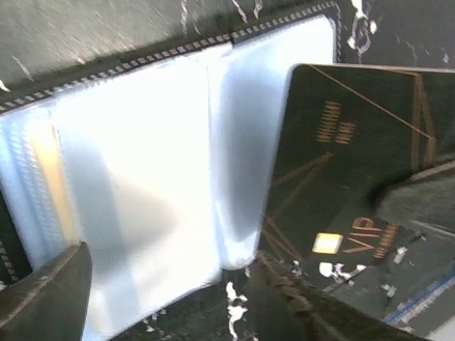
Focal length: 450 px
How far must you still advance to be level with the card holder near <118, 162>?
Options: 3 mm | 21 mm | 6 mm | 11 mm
21 mm
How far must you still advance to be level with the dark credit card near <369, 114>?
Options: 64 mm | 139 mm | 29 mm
29 mm
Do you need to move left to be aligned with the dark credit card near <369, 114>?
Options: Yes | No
No
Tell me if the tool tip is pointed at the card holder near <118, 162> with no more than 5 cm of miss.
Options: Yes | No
Yes
